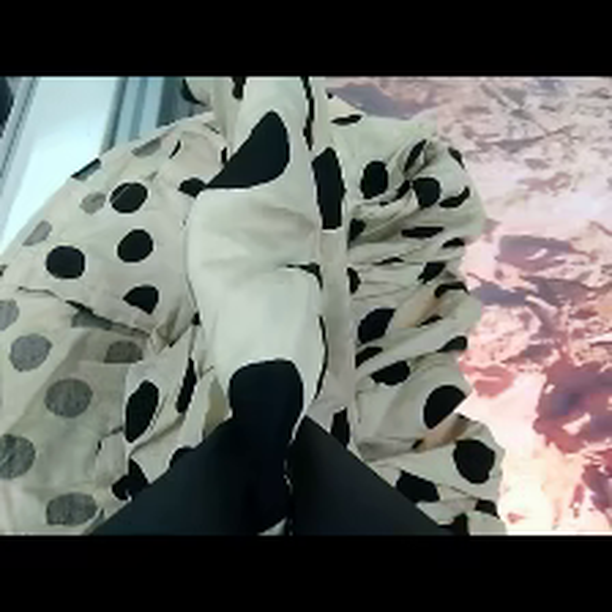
Prompt: Work out how far the surface at 484,176 is from the camera's viewpoint.
Response: 48.4 cm.

Prompt: Give me the range from the camera to the surface at 383,219.
Response: 39.2 cm.

Prompt: The surface at 107,446 — depth?
Response: 37.0 cm.

Prompt: I need to know which of the surface at 364,329 and the surface at 91,280 is farther from the camera.
Response: The surface at 91,280.

Prompt: Find the distance between the surface at 116,413 and the camera.
Response: 38.9 cm.

